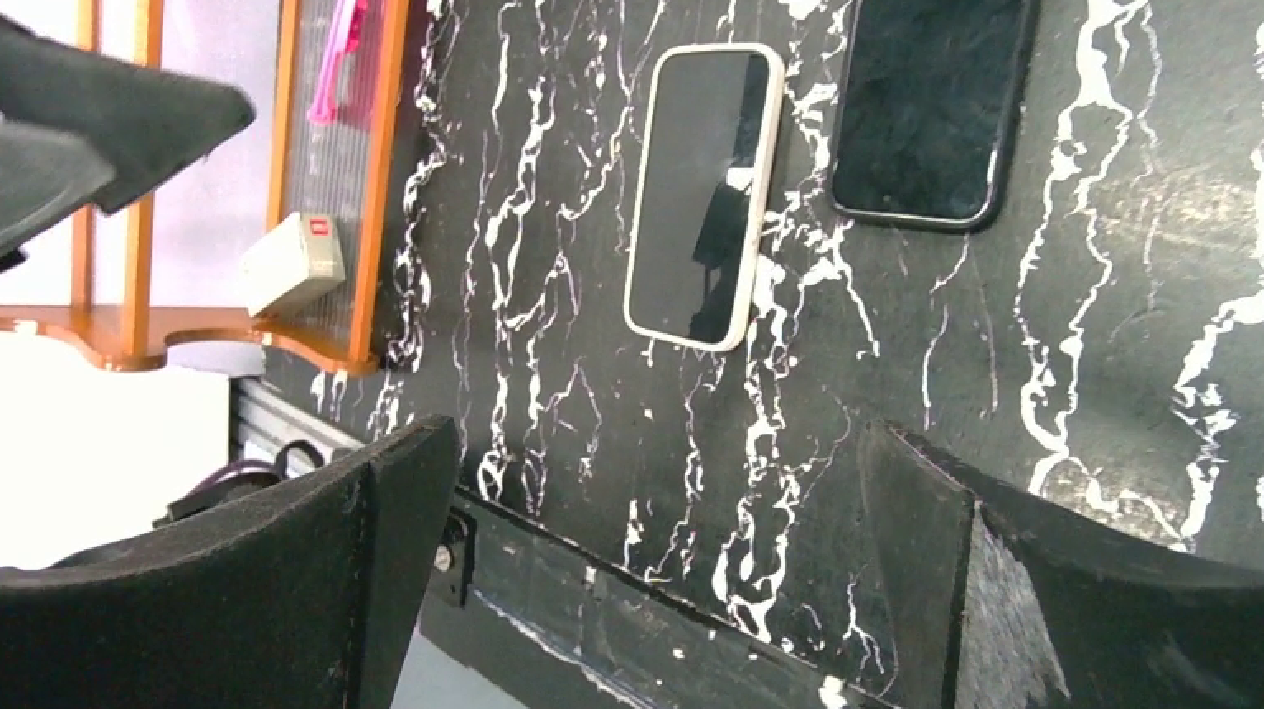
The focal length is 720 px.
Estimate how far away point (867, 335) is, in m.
0.326
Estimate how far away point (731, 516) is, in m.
0.374
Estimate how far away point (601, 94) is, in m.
0.420
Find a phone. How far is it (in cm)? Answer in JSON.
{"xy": [718, 81], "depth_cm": 36.5}
